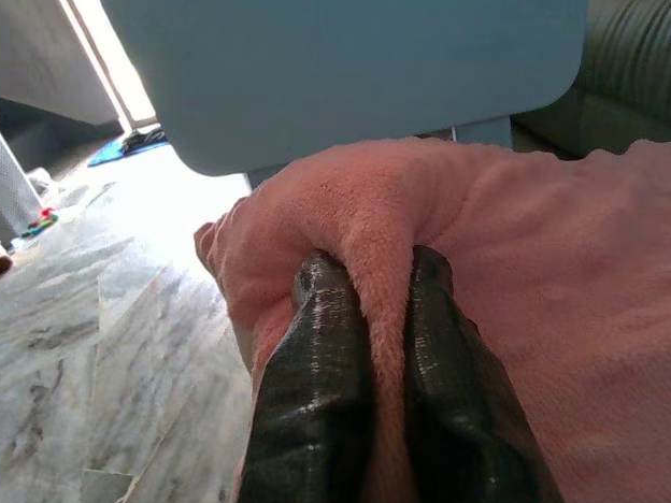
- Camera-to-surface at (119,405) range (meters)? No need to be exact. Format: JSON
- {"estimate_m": 0.83}
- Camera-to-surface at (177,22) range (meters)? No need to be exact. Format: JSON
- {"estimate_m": 0.32}
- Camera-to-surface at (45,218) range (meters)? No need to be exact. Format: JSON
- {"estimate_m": 1.62}
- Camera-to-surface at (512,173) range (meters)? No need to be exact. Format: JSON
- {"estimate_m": 0.13}
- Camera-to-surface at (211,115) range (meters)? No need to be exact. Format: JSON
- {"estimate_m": 0.35}
